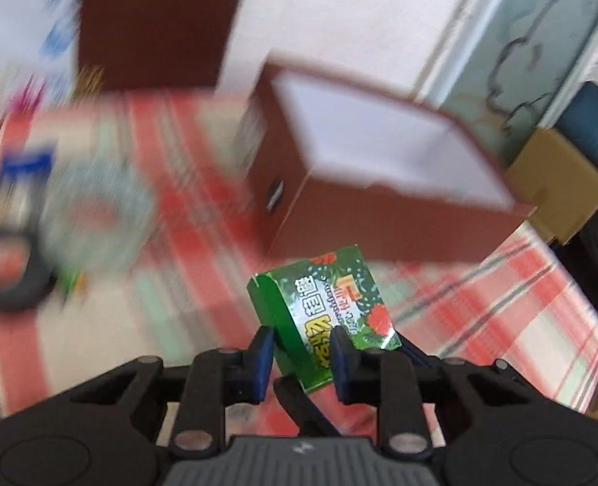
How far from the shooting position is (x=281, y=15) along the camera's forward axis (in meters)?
0.429

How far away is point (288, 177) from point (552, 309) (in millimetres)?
364

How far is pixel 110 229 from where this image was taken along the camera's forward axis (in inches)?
8.32

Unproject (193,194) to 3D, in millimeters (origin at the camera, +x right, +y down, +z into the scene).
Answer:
(-89, -41, 299)

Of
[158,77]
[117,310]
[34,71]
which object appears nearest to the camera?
[117,310]

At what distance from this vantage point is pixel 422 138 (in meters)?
0.426

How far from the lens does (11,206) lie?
0.200 metres

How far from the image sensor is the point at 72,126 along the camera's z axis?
0.302 m

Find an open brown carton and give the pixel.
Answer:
[360,166]

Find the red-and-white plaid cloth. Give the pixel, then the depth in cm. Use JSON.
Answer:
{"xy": [482, 308], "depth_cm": 32.7}

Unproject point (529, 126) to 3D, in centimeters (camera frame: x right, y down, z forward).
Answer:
(86.0, -44.3, 111.5)

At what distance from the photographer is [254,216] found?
30.2cm

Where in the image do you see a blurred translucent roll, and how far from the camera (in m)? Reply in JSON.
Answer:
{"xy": [97, 215], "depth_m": 0.217}

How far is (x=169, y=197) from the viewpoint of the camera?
0.288m

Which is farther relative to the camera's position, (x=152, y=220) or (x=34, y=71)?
(x=34, y=71)

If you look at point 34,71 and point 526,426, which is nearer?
point 526,426

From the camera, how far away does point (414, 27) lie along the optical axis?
553 mm

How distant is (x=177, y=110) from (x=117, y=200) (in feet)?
0.579

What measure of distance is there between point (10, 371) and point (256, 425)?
0.493ft

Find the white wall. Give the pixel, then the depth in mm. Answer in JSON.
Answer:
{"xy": [336, 1], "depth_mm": 446}

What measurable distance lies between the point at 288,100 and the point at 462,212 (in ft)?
0.538
